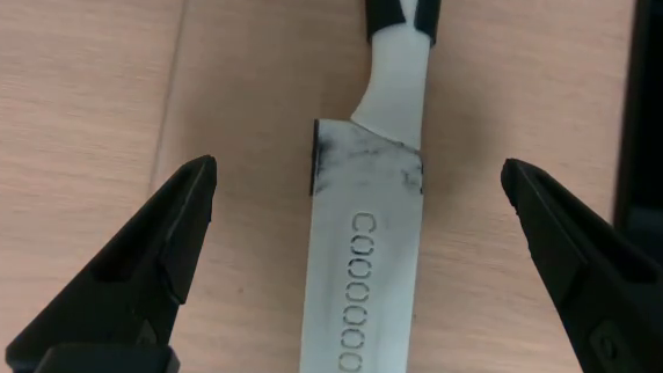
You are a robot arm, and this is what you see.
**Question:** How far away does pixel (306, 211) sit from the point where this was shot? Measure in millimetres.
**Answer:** 186

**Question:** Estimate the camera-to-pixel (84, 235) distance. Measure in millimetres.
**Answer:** 180

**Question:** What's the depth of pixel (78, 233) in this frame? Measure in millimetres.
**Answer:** 180

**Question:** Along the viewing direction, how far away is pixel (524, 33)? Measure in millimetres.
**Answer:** 197

